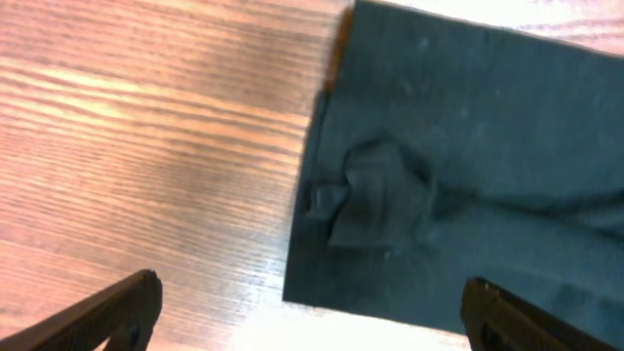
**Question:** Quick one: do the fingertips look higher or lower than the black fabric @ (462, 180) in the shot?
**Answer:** Lower

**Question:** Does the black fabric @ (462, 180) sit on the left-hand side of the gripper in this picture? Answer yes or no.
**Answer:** No

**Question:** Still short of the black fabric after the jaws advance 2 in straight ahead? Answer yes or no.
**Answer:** Yes

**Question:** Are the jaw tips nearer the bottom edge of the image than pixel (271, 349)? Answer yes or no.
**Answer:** No

